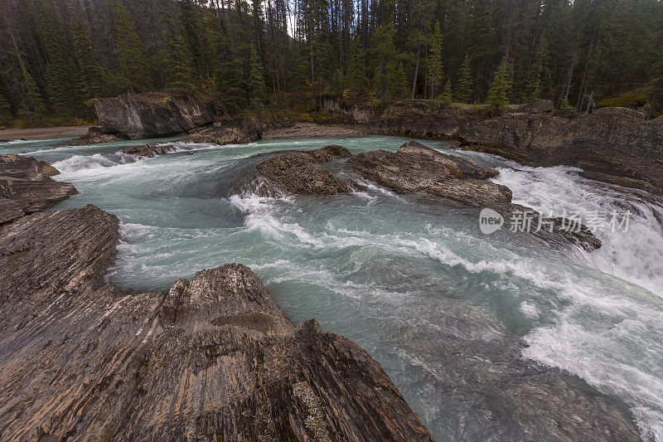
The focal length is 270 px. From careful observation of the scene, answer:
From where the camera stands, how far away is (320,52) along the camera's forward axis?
46.2 m

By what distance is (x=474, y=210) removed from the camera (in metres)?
11.4

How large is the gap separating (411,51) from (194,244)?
4756 centimetres

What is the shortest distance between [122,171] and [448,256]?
71.1 ft

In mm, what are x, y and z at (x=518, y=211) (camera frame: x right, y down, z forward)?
(7502, -366, 10680)

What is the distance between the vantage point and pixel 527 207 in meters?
11.0

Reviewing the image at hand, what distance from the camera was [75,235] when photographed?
8.13 metres

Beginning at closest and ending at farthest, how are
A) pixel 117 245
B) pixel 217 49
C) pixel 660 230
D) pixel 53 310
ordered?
pixel 53 310 < pixel 117 245 < pixel 660 230 < pixel 217 49

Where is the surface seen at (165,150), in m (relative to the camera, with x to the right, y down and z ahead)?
(-15.31, -6.49, 24.52)

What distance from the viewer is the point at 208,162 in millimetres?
20859

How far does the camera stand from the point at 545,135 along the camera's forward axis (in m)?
19.6

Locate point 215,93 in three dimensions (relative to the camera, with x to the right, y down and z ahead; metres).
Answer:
(-16.64, -18.24, 38.03)

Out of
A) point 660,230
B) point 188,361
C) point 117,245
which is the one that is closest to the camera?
point 188,361

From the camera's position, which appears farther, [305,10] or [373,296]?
[305,10]

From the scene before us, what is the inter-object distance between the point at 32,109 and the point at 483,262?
68368mm

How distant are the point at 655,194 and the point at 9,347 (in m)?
23.5

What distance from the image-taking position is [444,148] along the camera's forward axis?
25953 mm

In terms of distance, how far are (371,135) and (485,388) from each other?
116 feet

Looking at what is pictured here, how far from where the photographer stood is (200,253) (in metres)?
8.65

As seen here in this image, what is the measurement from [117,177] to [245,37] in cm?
3486

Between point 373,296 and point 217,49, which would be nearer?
point 373,296

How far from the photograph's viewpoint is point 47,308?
5.59 meters

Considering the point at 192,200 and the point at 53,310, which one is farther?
the point at 192,200
